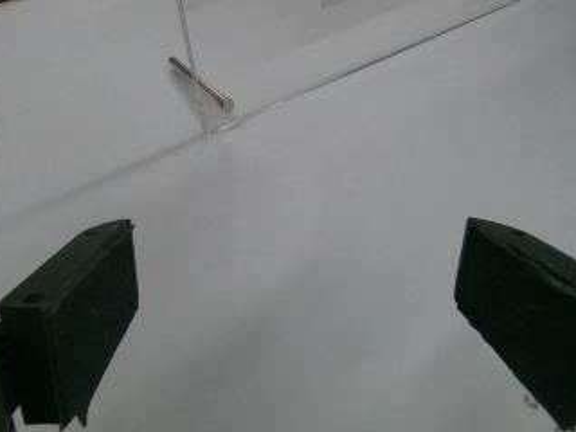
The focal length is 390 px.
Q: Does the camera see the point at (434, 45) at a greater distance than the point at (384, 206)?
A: Yes.
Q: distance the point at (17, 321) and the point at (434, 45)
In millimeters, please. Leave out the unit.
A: 300
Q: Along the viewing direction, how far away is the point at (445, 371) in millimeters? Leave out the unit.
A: 149
